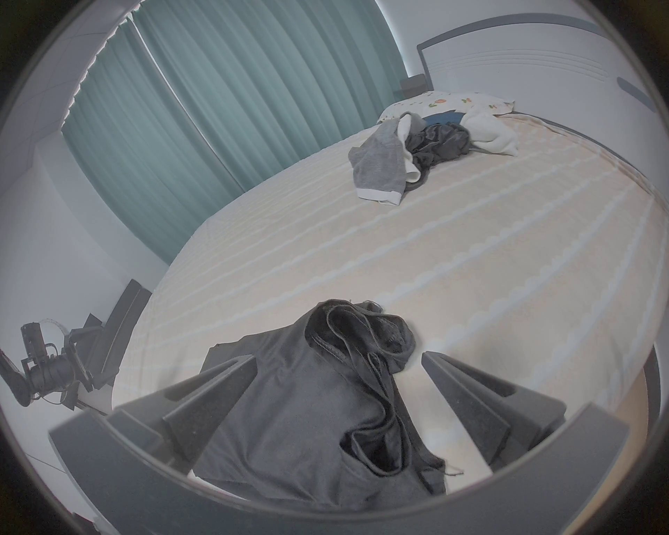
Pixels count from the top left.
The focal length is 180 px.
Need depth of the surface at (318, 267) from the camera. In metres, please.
0.303

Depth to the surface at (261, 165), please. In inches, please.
54.4

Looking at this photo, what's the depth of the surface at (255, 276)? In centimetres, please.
36.8

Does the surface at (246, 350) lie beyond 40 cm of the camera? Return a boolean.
false

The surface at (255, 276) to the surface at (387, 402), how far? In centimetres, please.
33.5

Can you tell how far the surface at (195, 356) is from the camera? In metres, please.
0.289

